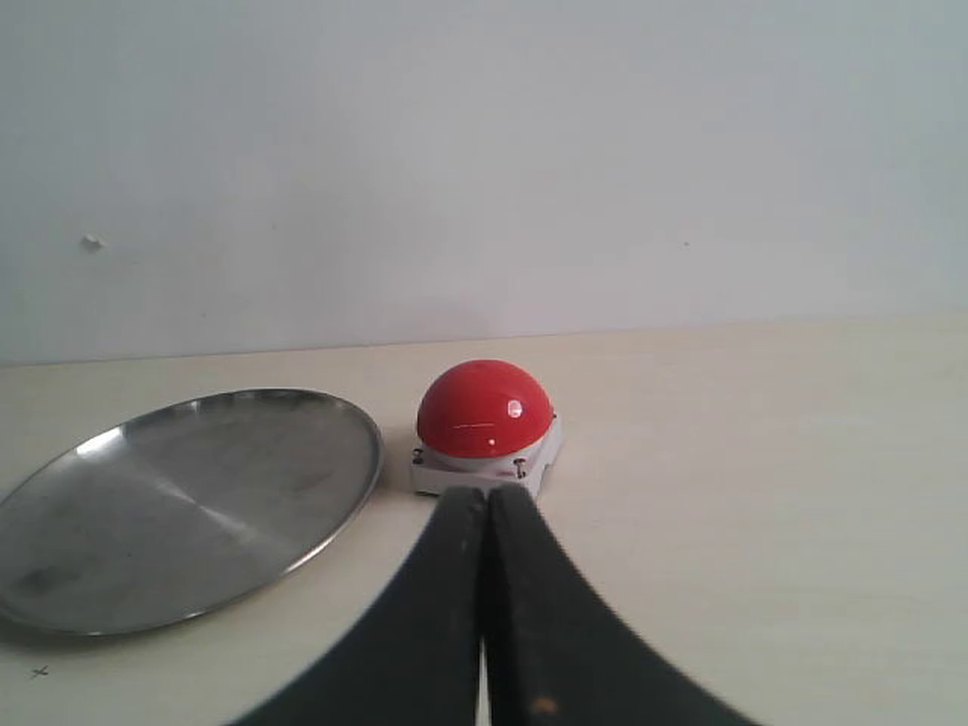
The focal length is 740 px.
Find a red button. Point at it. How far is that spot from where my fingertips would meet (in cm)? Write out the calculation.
Where the fingertips would meet: pixel (479, 531), depth ≈ 12.0 cm
Red button: pixel (486, 407), depth ≈ 46.5 cm
Forward = object depth - fingertip depth = 46.5 - 12.0 = 34.5 cm
Right of the fingertips ≈ 0.3 cm
Down from the fingertips ≈ 1.5 cm
Straight-line distance = √(forward² + right² + down²) = √(34.5² + 0.3² + 1.5²) = 34.5 cm
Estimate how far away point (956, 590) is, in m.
0.376
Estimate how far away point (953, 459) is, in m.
0.474
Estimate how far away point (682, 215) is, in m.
0.641
